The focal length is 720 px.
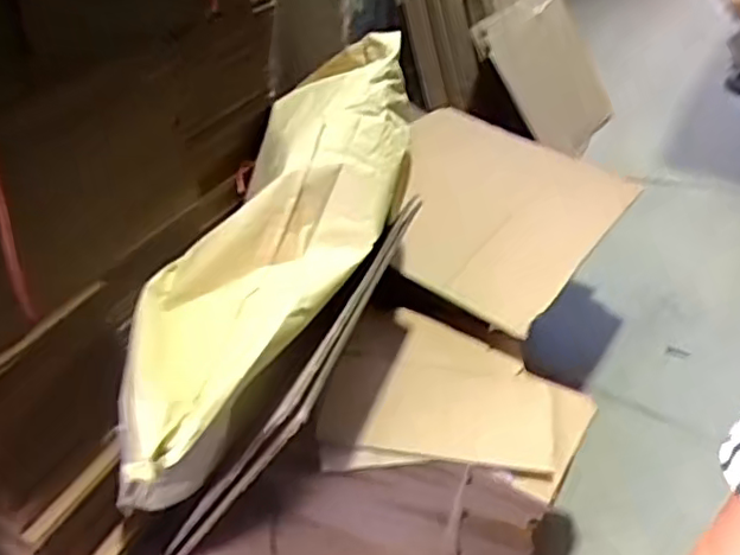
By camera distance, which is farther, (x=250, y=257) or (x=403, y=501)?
(x=403, y=501)

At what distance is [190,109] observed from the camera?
1111 mm

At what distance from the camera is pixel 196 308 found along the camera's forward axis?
921 mm

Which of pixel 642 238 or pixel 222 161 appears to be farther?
pixel 642 238

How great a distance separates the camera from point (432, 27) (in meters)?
2.359

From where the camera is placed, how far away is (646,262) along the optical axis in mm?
1842

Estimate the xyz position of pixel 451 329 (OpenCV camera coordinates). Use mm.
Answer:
(137, 87, 1208)

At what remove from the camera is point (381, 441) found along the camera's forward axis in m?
1.066

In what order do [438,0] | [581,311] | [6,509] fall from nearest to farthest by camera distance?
[6,509], [581,311], [438,0]

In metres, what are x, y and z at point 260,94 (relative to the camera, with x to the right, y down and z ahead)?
(-0.174, -0.291, 1.140)

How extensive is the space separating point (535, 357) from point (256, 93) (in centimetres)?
89.5

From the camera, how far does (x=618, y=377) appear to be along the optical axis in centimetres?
146.3

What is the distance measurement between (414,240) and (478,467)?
13.79 inches

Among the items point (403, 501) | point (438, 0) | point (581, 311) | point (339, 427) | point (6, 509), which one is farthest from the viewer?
point (438, 0)

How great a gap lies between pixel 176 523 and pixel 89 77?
0.678 meters

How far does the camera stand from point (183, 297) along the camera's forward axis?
946mm

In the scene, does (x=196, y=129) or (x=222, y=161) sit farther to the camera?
(x=222, y=161)

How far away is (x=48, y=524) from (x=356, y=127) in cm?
66.9

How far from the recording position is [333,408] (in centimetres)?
124.1

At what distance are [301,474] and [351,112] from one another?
0.556 meters

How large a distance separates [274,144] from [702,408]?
1.077m

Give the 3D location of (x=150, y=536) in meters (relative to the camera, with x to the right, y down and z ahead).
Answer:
(-0.331, 0.390, 1.080)

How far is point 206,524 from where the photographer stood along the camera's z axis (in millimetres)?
1012
